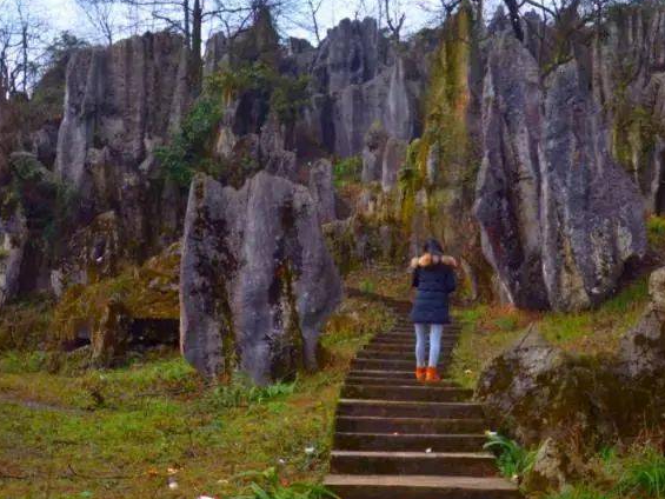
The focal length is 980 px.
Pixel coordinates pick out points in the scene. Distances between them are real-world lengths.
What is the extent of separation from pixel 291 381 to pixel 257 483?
5.77 meters

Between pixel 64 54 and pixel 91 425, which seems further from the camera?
pixel 64 54

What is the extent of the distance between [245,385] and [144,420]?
1.94 meters

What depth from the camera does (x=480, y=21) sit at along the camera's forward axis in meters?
31.1

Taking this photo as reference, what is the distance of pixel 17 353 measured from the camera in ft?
70.8

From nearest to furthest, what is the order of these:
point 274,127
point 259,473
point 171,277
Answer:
point 259,473
point 171,277
point 274,127

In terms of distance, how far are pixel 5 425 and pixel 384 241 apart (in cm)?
1304

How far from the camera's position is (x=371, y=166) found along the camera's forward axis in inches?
1343

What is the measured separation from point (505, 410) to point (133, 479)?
133 inches

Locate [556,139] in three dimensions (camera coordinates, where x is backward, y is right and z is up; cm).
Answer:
(-1698, 395, 195)

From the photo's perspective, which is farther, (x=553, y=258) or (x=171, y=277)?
(x=171, y=277)

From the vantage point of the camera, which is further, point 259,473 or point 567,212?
point 567,212

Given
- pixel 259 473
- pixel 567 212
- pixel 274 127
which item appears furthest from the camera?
pixel 274 127

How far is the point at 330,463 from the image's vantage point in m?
8.03

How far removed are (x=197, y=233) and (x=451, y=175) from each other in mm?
8617

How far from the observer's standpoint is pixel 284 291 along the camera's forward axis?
14283 millimetres

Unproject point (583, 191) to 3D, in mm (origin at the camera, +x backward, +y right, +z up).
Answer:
(-16662, 4358, 1016)

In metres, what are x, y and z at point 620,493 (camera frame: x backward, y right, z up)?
(-6.79, 2.05, -1.74)

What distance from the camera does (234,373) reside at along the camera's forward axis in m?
14.0

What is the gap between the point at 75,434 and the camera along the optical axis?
11.4m

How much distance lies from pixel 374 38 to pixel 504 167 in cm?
2846

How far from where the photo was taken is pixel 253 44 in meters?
38.0

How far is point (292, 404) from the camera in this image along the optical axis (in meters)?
12.4
